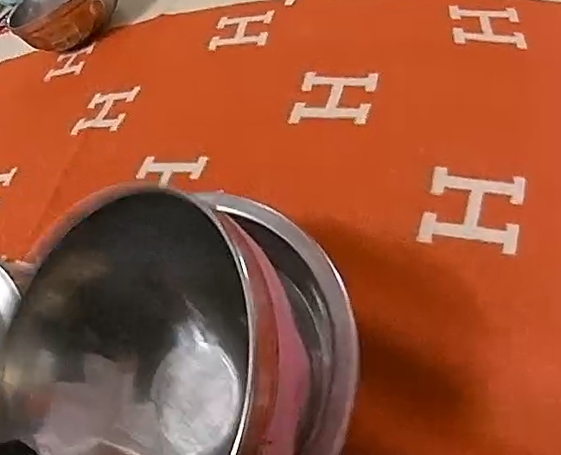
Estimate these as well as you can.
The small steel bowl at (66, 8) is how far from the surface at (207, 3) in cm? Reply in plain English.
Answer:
Somewhere around 11.8 centimetres.
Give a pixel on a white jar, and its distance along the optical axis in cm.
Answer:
I don't see a white jar.
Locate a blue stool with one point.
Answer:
The camera can't see the blue stool from here.
